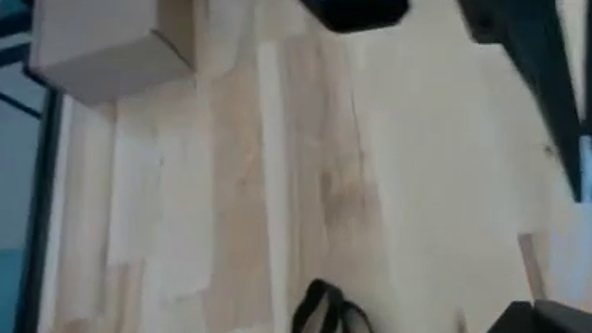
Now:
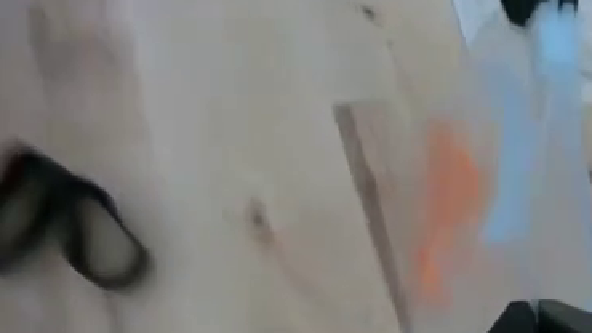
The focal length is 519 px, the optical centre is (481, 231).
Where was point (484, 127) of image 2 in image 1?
out of view
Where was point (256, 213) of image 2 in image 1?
[460, 326]
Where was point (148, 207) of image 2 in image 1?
[388, 320]
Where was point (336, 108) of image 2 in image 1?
[519, 236]
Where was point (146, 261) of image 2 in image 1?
out of view
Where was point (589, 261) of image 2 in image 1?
out of view
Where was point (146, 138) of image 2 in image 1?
[387, 267]
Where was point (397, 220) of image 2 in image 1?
out of view
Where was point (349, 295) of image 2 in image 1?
out of view
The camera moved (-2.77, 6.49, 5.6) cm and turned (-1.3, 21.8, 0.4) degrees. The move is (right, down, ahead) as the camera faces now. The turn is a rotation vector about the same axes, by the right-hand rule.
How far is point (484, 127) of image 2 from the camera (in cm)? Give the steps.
Match in image 1: out of view, so can't triangulate
Depth ≈ 30.1 cm
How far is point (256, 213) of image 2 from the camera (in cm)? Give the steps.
Match in image 1: (460, 326)
Lens distortion: small
Without the rotation = (460, 326) rotated by (1.3, -21.8, -0.4) degrees = (250, 323)
Parallax in y = 323 − 213 = 110 px
Pixels from centre = 323 − 231 = 92 px
Depth = (focal length × move down − pixels from centre × move ahead) / parallax = (519 × 6.49 − 92 × 5.6) / 110 = (3368.31 − 515.2) / 110 = 2853.11 / 110 = 25.9 cm
